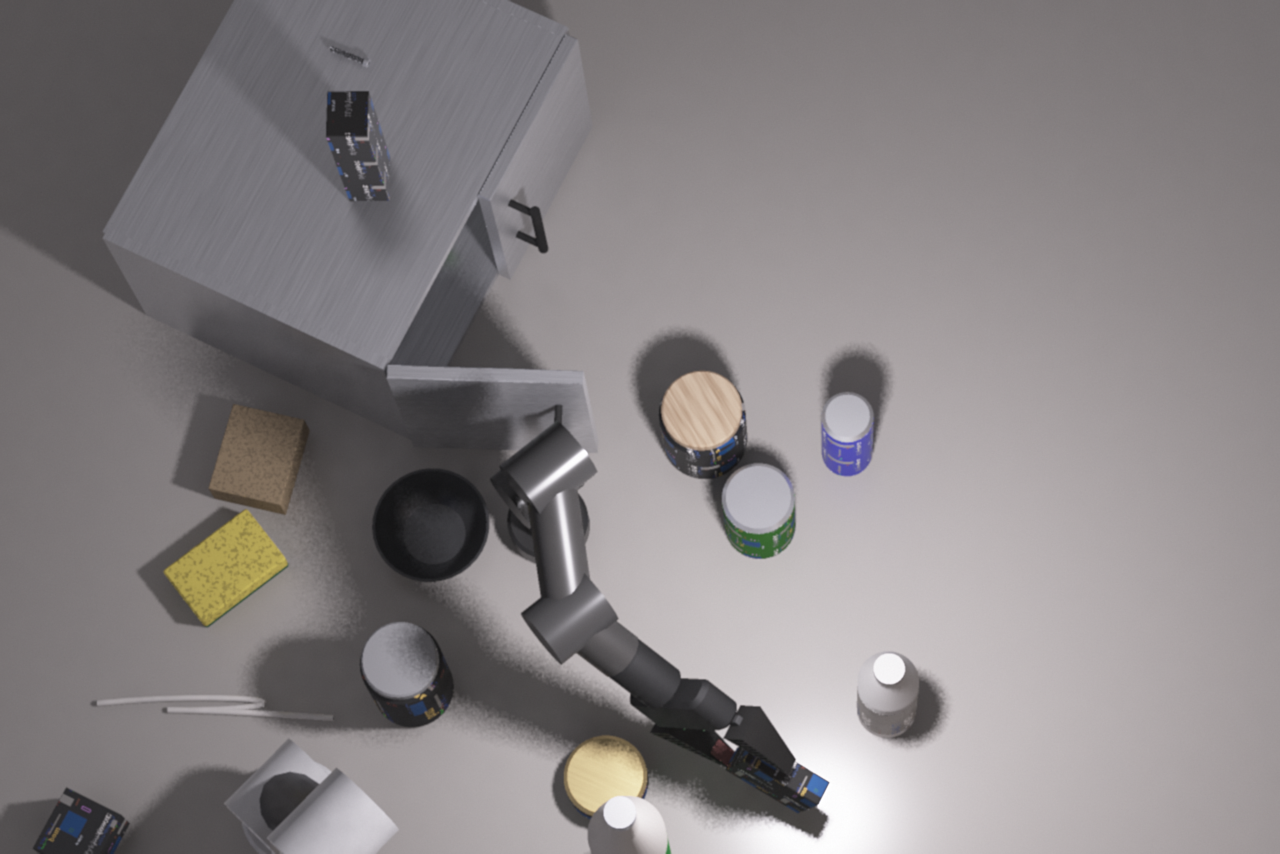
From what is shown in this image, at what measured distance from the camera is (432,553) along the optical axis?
3.717 meters

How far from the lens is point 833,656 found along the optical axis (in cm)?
366.8

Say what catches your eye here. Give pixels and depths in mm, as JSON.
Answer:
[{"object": "can", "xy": [847, 434], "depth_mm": 3596}]

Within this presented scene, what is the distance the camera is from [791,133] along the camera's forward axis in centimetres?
383.8

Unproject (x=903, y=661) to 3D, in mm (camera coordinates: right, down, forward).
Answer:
(260, 232, 3516)

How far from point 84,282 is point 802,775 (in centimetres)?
95.8

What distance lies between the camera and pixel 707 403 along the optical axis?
3636 mm

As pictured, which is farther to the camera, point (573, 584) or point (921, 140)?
point (921, 140)

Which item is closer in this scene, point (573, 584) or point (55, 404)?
point (573, 584)

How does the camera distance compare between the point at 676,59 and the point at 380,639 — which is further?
the point at 676,59

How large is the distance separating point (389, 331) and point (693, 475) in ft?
1.253

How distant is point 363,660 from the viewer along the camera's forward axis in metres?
3.553

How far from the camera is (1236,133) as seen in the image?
381.2 centimetres

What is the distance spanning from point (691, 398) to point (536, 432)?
0.553 ft

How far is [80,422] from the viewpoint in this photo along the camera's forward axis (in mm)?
3783

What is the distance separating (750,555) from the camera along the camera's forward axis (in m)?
3.688

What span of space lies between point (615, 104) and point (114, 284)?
574 mm

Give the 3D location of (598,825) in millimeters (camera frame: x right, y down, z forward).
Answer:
(-40, 382, 3412)
